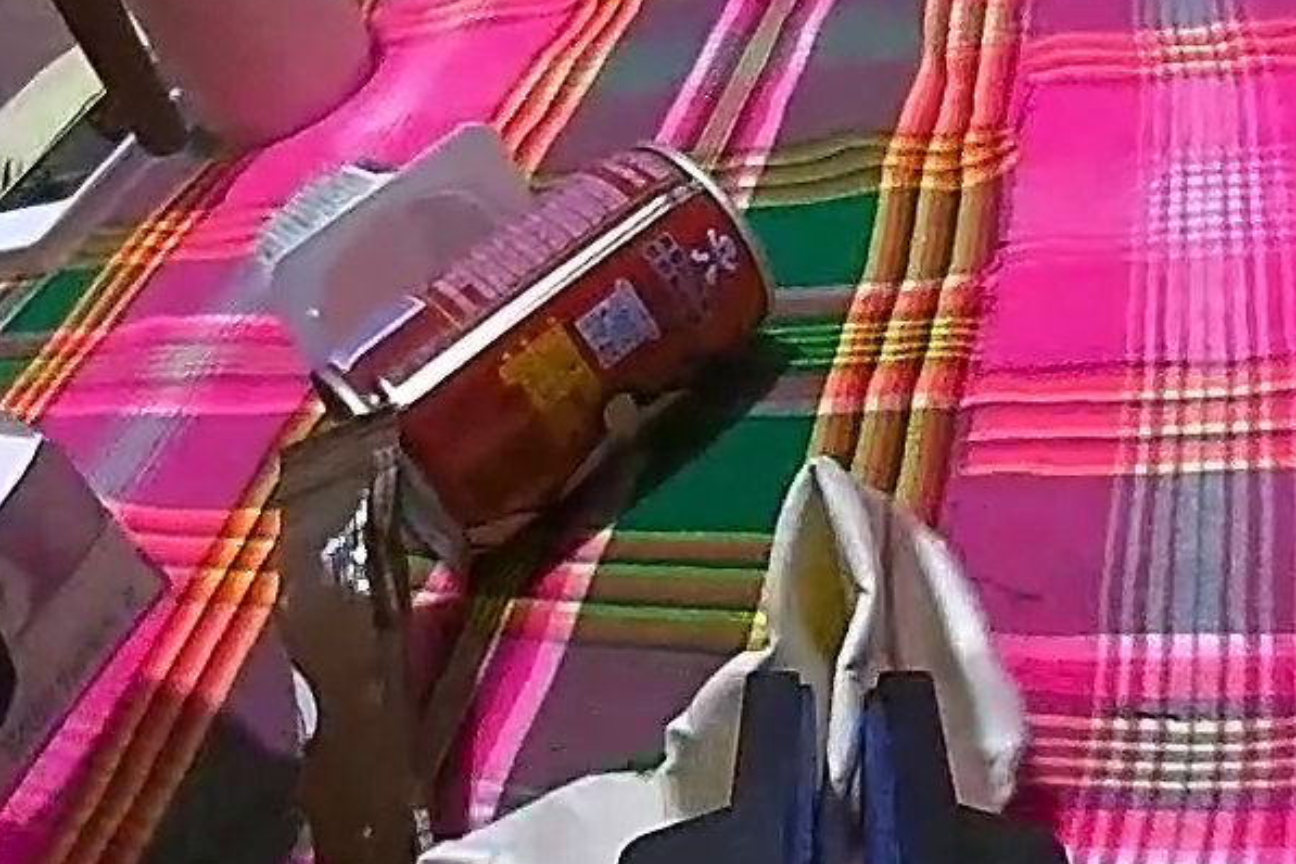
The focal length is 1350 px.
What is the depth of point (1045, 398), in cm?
25.1
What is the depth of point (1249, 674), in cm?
19.5
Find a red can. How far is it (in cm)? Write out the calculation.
Location: (632, 272)
Endpoints: (407, 466), (726, 194)
Span in the image = sqrt((726 - 407)^2 + (466 - 194)^2) = 419 px
Physical span: about 8.1 cm
Depth = focal length * physical span / span in the image = 1350 * 8.1 / 419 = 26.1 cm
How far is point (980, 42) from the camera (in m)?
0.36
